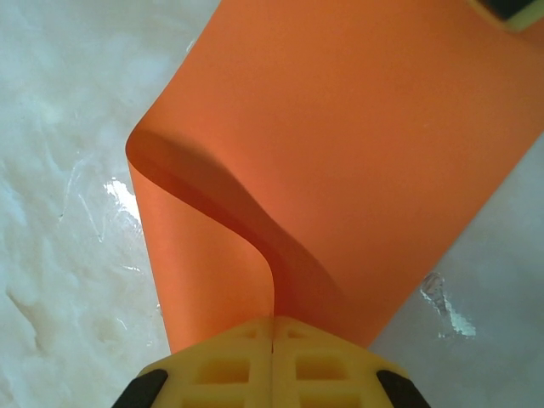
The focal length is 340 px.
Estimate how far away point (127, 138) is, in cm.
10.7
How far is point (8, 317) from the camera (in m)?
0.123
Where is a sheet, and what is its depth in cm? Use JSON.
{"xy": [357, 144], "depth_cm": 9.4}
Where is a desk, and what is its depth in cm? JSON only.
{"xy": [51, 255], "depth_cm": 11.7}
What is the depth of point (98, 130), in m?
0.109
